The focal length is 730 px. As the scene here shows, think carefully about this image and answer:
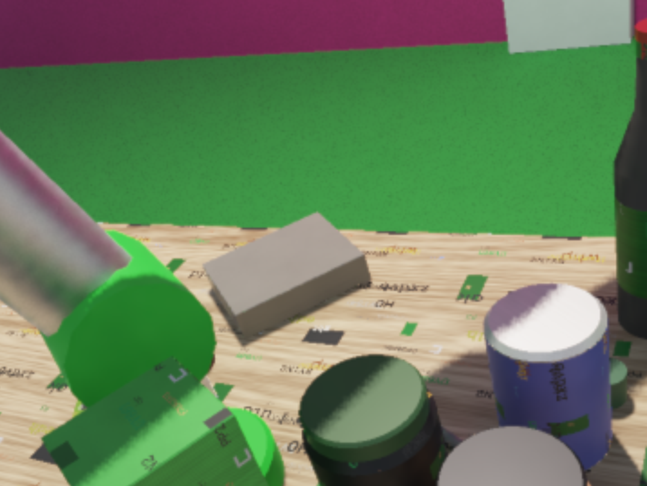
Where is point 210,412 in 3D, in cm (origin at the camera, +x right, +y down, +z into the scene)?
(-5.1, 7.7, 32.8)

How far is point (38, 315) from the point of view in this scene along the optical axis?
0.400 m

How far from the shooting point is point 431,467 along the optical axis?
1.278 feet

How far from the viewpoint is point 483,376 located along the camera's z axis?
56.0 cm

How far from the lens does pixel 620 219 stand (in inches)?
20.22

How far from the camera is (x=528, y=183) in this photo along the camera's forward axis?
2035mm

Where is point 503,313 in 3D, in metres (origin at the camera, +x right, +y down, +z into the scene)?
(0.112, 0.044, 0.447)

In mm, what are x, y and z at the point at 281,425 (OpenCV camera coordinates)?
(-34, 146, 574)

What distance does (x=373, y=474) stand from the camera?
0.373m

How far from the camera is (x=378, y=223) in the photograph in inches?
81.25

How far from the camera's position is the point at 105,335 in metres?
0.398

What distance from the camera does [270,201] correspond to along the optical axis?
2356mm
